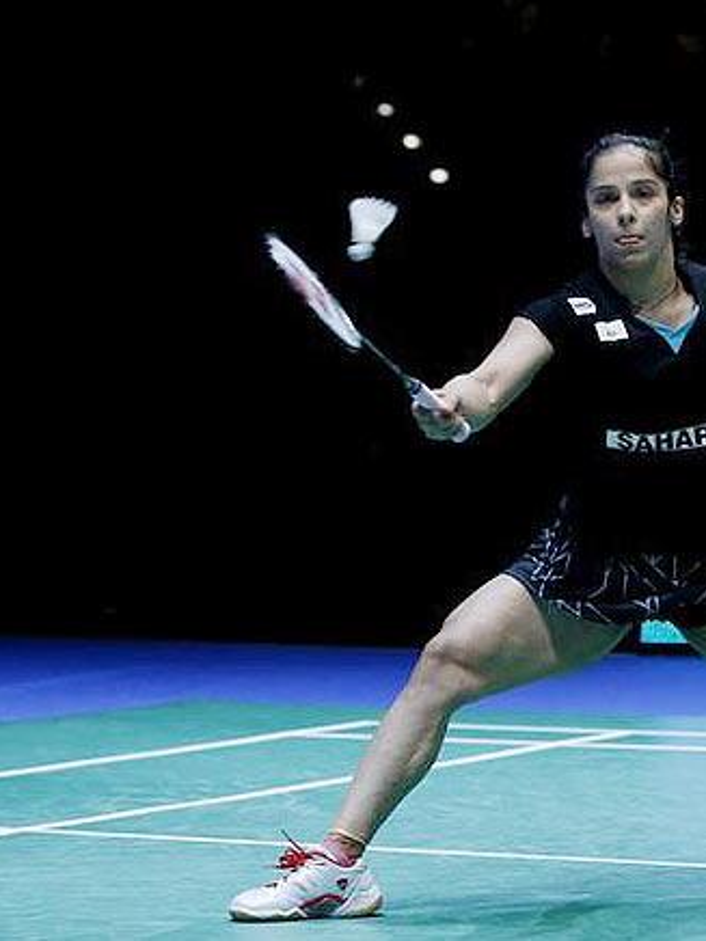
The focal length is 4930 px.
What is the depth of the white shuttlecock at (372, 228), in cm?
925.8
